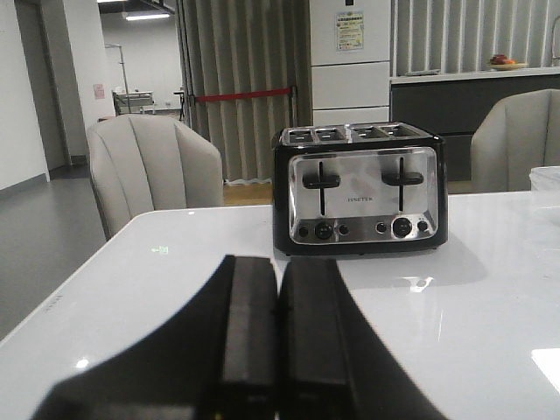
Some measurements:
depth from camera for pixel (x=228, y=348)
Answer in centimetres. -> 8.0 cm
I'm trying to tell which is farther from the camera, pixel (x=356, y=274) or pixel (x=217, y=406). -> Pixel (x=356, y=274)
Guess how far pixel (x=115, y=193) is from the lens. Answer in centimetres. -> 136.6 cm
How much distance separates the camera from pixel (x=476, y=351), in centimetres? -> 42.4 cm
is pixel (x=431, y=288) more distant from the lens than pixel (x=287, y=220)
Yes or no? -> No
